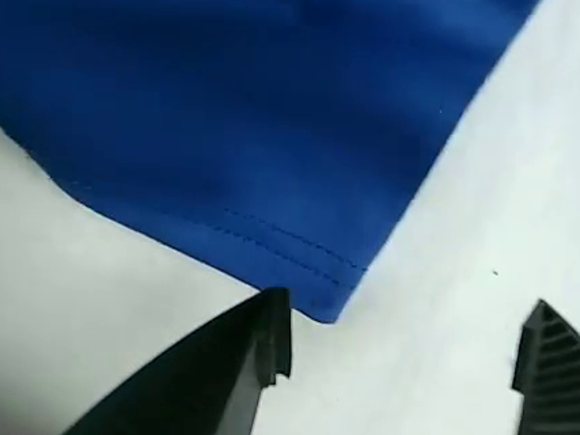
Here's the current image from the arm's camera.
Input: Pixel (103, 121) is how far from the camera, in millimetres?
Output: 150 millimetres
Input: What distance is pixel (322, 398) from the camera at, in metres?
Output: 0.178 metres
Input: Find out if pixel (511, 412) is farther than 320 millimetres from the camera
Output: nope
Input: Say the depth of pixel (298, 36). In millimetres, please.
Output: 140 millimetres
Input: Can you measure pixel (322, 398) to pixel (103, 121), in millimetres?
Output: 97 millimetres
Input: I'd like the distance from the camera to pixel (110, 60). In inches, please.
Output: 5.7 inches
